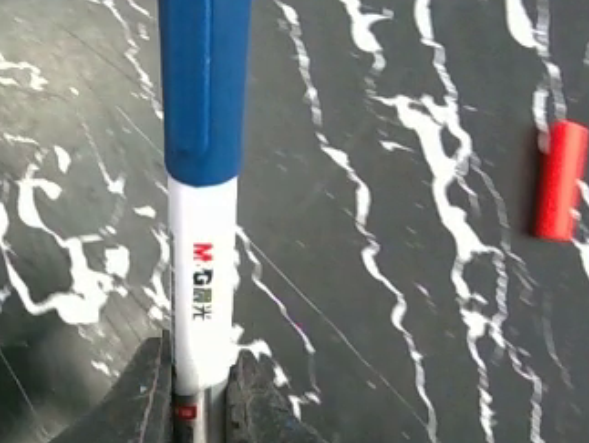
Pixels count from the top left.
From the viewpoint, the surface at (484, 339) is farther than the surface at (121, 381) by approximately 15.1 cm.
From the viewpoint of this photo, the surface at (163, 321) is 19.5 cm away.
Weighing the surface at (392, 385) against the surface at (30, 338) for camera distance, the nearer is the surface at (30, 338).
Relative to the camera, the surface at (62, 106) sits at a depth of 17.7 cm.
